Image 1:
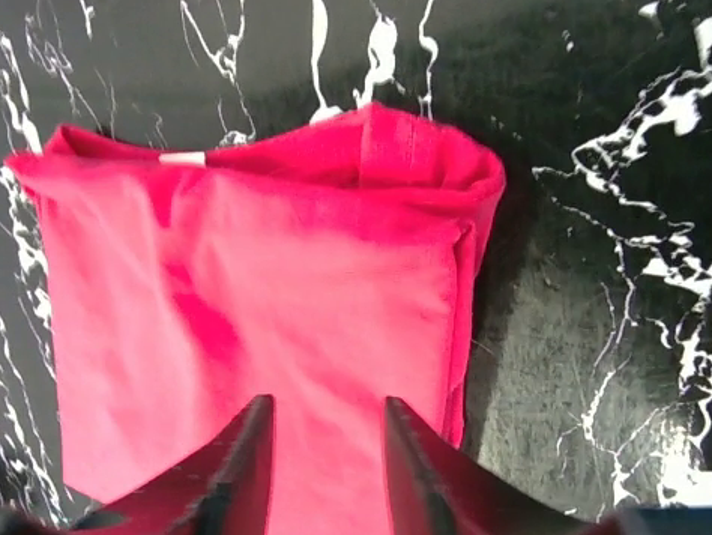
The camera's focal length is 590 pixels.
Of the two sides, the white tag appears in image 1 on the left.
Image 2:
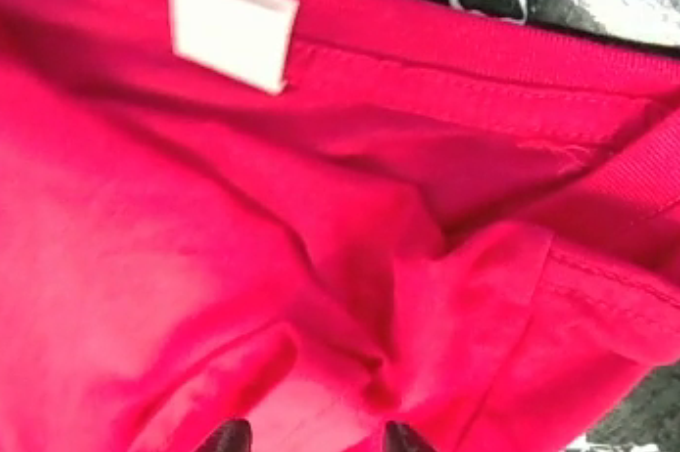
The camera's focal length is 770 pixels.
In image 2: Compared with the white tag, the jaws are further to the right in the image.
